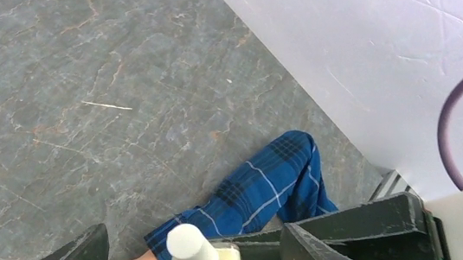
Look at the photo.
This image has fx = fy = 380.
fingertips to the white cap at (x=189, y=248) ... 1.1 centimetres
